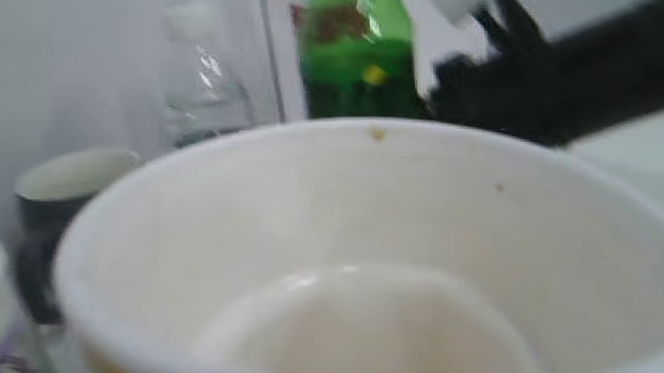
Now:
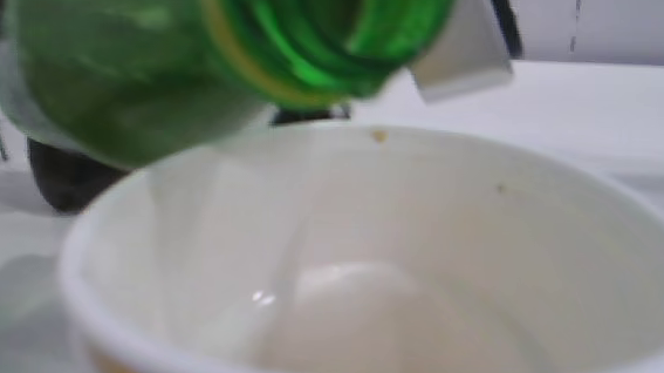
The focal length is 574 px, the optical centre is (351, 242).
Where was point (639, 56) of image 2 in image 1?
out of view
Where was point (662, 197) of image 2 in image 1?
out of view
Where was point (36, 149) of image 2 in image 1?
hidden
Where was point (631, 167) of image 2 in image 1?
out of view
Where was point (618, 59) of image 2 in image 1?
out of view
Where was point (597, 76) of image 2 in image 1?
out of view
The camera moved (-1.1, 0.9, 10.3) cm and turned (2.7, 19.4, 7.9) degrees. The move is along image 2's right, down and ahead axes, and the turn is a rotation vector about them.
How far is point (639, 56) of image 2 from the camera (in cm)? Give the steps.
In image 1: out of view, so can't triangulate
Estimated depth ≈ 58.5 cm
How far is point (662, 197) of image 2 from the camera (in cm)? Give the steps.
In image 1: out of view, so can't triangulate
Estimated depth ≈ 32.7 cm
